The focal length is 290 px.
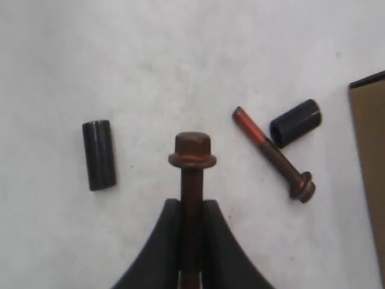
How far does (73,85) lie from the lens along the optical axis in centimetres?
18.7

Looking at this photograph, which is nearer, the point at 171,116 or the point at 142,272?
the point at 142,272

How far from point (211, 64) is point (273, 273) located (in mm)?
147

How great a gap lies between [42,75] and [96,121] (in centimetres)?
4.6

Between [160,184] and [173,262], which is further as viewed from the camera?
[160,184]

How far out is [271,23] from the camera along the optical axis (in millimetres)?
196

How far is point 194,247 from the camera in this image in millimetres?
104

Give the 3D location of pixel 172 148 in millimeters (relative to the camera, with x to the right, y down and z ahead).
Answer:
(-16, 12, 194)

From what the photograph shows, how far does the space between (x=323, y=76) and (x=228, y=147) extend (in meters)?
0.080

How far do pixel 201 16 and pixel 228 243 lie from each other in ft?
0.487

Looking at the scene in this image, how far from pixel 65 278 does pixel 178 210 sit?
5.05 inches

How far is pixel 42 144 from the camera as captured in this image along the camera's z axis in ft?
0.611

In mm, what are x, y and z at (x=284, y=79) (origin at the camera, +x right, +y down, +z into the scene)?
(58, -35, 200)

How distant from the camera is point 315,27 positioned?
198mm

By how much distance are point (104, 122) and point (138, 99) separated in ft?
0.085

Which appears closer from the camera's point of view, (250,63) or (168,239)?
(168,239)

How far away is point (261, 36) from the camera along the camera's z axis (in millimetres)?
197

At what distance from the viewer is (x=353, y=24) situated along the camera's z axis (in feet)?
0.660

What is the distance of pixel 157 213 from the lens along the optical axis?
0.194m

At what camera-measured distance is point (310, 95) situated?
0.201 metres

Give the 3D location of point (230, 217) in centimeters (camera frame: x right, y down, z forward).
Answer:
(2.2, 5.8, 19.9)
